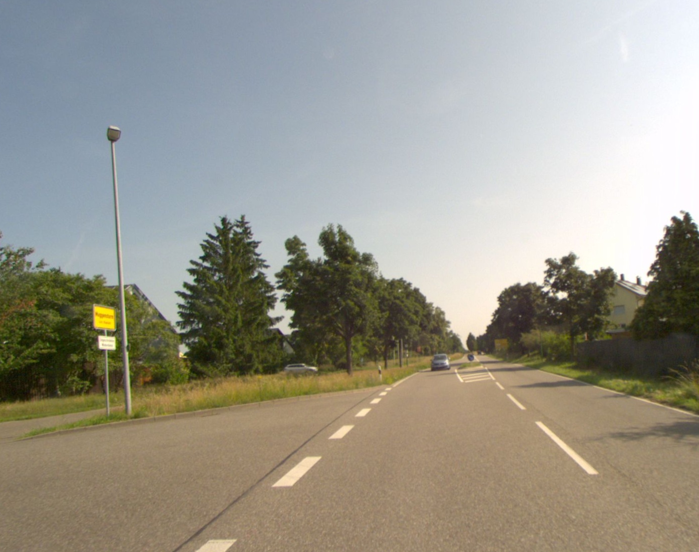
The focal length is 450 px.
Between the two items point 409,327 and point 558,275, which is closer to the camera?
point 558,275

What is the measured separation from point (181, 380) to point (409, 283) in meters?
26.4

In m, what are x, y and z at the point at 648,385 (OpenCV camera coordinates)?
(10.03, 3.53, 13.40)

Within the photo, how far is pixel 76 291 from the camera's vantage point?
28.5m

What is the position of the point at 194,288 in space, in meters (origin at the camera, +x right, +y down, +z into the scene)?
(-12.64, 1.35, 42.26)

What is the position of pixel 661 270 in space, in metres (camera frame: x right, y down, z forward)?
(13.88, -0.40, 18.41)

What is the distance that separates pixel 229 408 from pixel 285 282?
16163 mm

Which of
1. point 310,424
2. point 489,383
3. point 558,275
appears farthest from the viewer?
point 558,275

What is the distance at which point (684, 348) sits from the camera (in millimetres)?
14989

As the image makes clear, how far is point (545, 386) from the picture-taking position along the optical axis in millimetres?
16239

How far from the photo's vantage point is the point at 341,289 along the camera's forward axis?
104ft

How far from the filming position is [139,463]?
8096 millimetres

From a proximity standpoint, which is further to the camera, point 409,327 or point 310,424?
point 409,327

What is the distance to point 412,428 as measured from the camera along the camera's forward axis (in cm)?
924

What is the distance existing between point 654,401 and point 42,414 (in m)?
23.1

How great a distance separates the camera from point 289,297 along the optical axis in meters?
33.0

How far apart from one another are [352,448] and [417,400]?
302 inches

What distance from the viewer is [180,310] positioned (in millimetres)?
45331

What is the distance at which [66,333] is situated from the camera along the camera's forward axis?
106 feet

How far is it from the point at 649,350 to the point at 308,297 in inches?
789

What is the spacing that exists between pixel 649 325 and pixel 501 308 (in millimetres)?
39634

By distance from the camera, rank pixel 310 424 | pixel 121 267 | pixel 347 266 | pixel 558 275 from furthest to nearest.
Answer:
pixel 558 275, pixel 347 266, pixel 121 267, pixel 310 424

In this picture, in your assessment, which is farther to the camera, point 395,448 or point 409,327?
point 409,327
